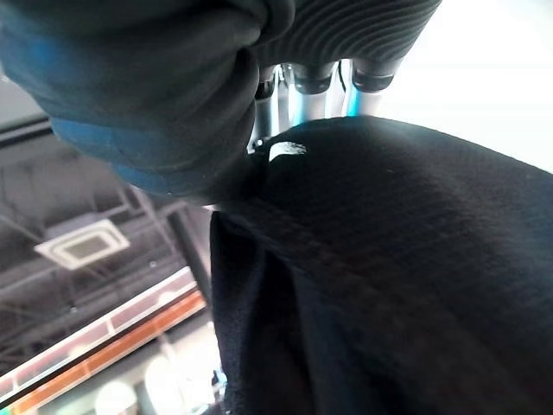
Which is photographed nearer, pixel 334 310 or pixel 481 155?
pixel 334 310

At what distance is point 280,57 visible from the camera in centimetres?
8.4

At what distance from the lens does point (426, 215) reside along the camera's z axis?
2.99 inches

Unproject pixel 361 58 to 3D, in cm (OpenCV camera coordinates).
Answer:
(3.1, -5.1, 8.6)

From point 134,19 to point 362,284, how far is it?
6.9cm

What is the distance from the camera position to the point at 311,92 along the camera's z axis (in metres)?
0.114

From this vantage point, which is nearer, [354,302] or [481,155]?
[354,302]

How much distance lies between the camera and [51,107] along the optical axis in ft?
0.206

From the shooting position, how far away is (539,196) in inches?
3.12

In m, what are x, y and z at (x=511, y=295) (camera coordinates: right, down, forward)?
(0.058, 0.017, 0.064)

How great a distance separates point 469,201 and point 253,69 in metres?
0.070

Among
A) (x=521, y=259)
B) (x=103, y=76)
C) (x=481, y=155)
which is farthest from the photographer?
(x=481, y=155)

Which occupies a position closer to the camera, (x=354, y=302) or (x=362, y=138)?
(x=354, y=302)

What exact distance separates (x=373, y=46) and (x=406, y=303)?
0.232 feet

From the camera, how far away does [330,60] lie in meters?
0.088

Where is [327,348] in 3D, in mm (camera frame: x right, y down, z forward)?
(14, 29, 63)

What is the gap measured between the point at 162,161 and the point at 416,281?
6.9 centimetres

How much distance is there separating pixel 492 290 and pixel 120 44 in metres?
0.092

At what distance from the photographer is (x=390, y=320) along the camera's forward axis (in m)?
0.061

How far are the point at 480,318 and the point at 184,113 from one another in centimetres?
8.0

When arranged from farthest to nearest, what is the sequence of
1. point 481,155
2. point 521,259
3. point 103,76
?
1. point 481,155
2. point 521,259
3. point 103,76

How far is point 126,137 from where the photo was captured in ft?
0.207

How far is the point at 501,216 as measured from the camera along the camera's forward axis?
2.98 inches
